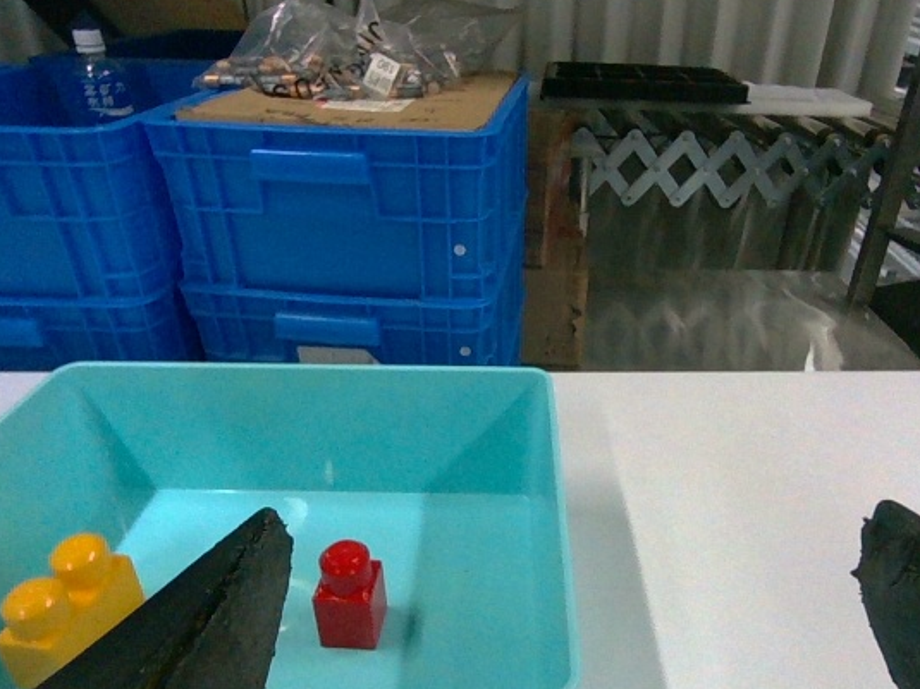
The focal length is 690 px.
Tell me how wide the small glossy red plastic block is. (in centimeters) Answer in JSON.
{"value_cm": 3.6}
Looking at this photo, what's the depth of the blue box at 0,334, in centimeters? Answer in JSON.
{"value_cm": 64.9}
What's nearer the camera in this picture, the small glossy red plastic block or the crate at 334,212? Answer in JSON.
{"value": "small glossy red plastic block"}
